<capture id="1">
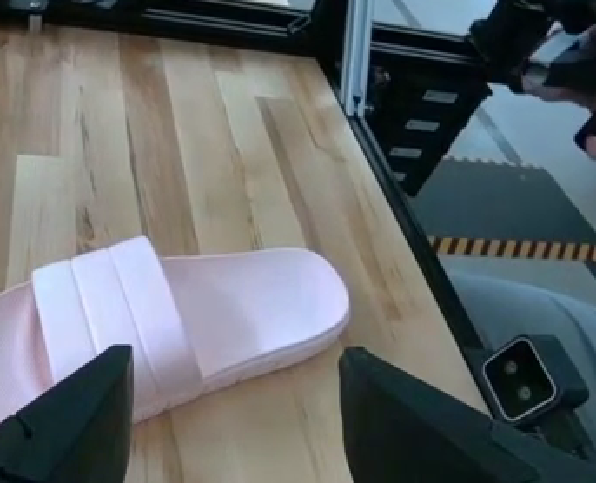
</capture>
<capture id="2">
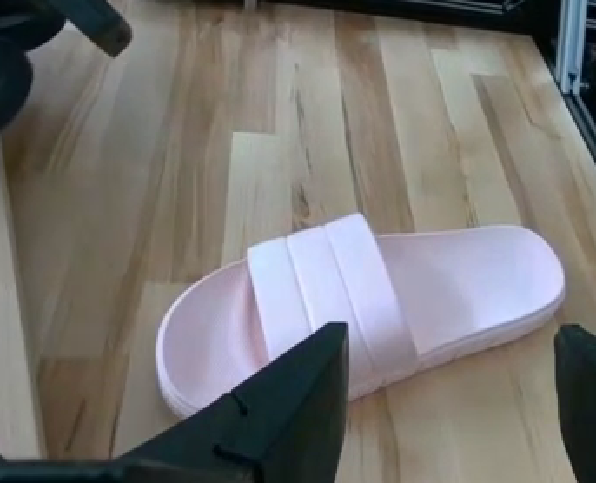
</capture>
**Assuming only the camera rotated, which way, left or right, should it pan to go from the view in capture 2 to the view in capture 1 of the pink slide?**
Right.

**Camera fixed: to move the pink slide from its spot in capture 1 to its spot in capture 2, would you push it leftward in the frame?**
No.

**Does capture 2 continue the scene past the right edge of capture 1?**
No.

